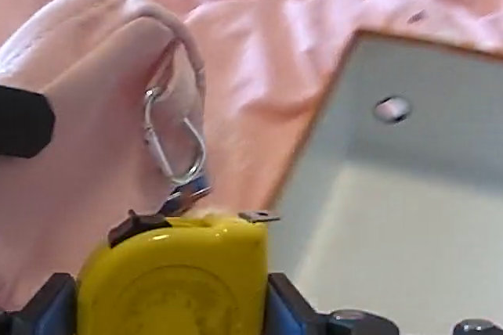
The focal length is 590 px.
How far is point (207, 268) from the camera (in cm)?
11.8
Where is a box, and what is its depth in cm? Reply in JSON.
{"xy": [452, 184], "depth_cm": 41.2}
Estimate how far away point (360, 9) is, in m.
0.512
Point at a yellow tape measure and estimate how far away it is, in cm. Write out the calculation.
Pixel: (169, 297)
Edges: (78, 311), (263, 313)
Size in the image = √((263 - 78)² + (313 - 311)²) = 185 px
Physical size ≈ 3.9 cm
Depth = focal length × physical size / size in the image = 590 × 3.9 / 185 = 12.4 cm
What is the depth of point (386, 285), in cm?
36.4
